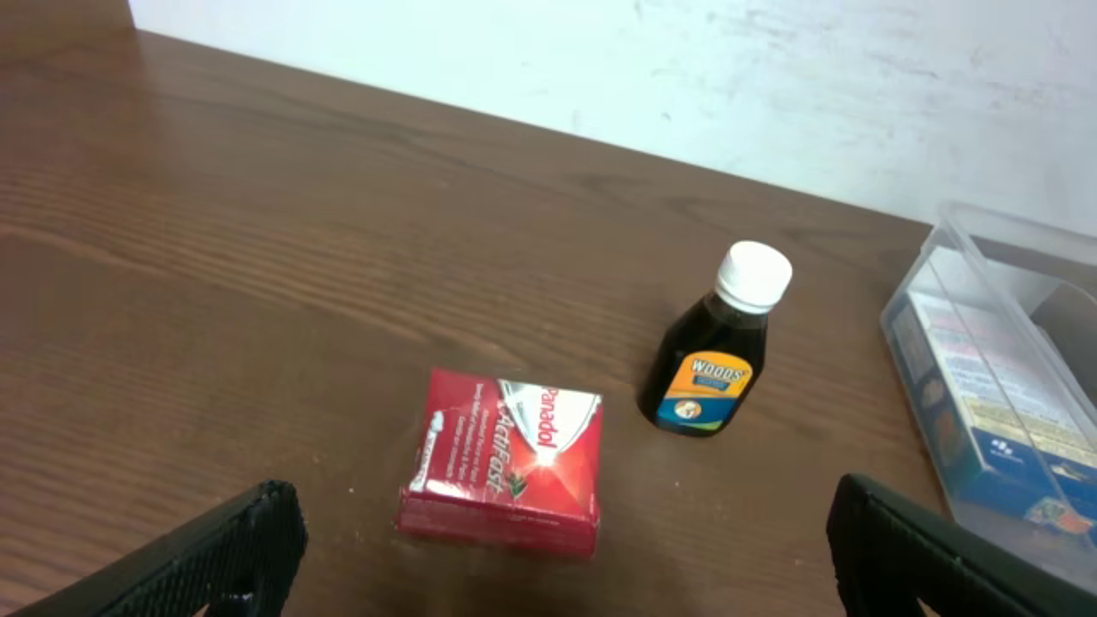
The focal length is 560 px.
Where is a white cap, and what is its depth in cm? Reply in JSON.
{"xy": [756, 268], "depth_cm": 25.1}
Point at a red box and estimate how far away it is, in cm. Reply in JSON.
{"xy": [501, 489], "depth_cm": 23.1}
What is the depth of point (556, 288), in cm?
39.2
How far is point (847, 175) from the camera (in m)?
0.576
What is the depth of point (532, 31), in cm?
54.1
